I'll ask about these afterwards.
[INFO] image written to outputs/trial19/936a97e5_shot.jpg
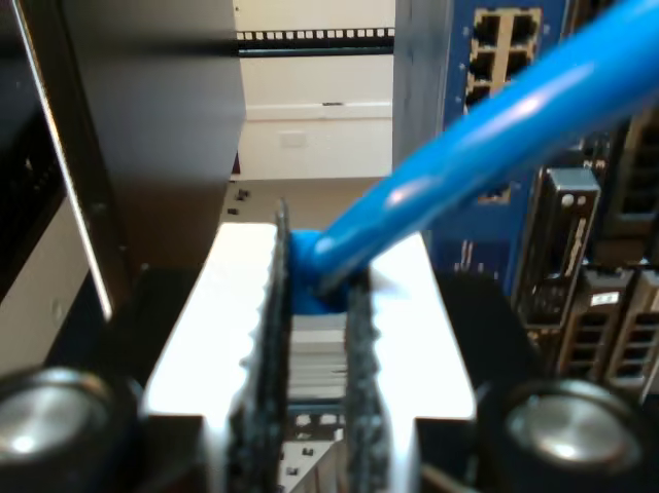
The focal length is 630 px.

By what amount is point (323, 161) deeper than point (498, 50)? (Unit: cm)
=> About 326.6 cm
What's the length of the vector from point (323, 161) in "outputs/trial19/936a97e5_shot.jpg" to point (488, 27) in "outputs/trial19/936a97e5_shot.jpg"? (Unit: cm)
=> About 329.6 cm
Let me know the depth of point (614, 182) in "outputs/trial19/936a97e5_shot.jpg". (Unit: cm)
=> About 27.7 cm
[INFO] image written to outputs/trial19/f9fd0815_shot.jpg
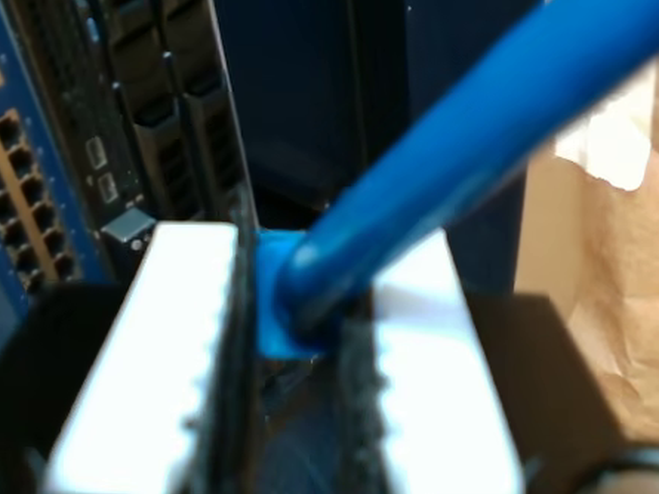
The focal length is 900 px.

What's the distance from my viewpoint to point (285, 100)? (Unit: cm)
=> About 60.2 cm
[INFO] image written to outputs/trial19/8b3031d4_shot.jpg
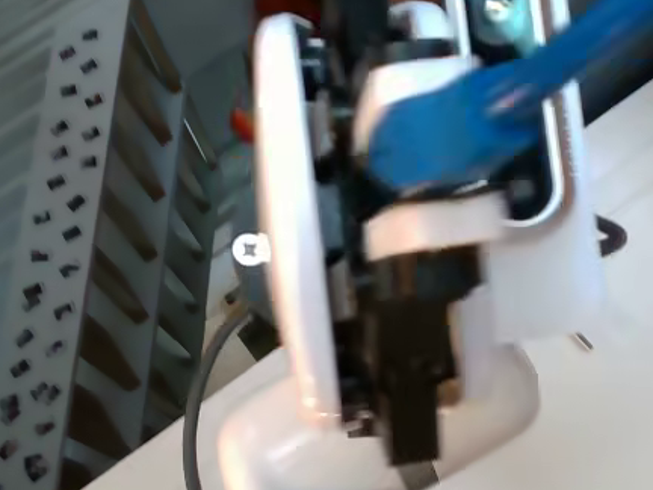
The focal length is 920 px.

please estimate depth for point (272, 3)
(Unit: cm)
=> About 305.6 cm
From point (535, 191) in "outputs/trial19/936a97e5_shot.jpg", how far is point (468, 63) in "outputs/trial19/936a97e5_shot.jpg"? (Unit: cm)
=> About 6.8 cm
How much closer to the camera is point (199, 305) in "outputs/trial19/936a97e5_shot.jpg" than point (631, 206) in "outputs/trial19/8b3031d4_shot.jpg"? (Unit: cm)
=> 153.6 cm
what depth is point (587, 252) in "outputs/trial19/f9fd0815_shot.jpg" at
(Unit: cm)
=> About 46.7 cm
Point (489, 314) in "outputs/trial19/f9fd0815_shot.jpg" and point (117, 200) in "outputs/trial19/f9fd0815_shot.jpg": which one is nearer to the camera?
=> Point (489, 314) in "outputs/trial19/f9fd0815_shot.jpg"
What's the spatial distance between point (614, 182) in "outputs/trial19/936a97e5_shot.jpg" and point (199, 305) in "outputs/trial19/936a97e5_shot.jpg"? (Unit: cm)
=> About 24.0 cm
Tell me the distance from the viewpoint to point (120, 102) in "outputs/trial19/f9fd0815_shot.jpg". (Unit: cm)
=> About 37.7 cm
